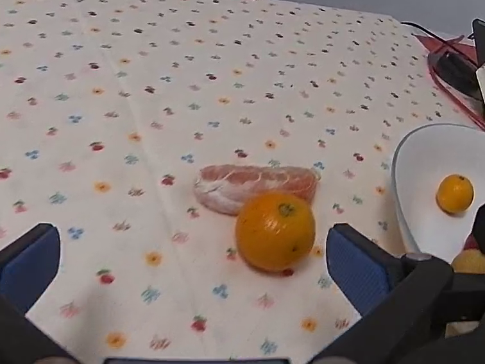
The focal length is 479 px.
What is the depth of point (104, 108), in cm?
30.0
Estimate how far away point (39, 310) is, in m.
0.180
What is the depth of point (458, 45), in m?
0.589
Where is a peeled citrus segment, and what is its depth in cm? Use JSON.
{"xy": [256, 186], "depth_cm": 24.3}
